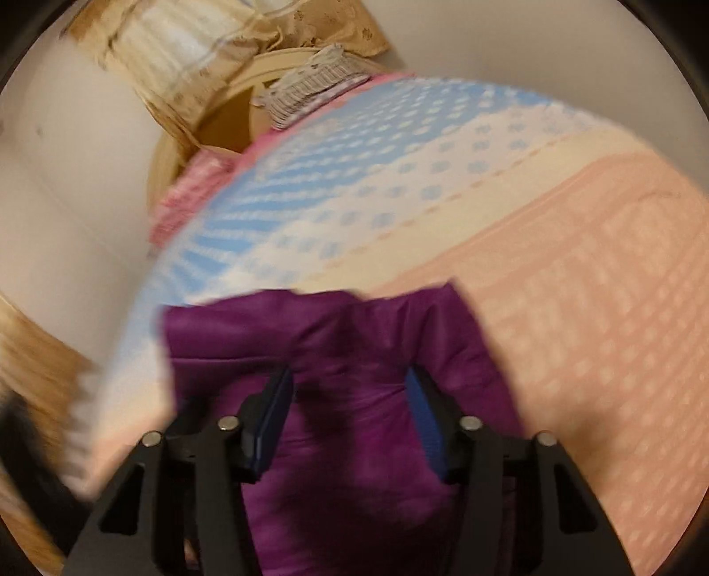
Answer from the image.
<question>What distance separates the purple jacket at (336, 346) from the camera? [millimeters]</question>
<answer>168</answer>
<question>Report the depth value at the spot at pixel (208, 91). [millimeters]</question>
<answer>1023</answer>
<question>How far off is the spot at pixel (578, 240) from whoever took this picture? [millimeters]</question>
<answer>167</answer>
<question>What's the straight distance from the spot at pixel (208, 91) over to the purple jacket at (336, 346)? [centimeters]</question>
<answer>169</answer>
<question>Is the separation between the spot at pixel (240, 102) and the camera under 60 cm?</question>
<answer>Nope.</answer>
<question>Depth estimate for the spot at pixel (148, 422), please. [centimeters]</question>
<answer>36</answer>
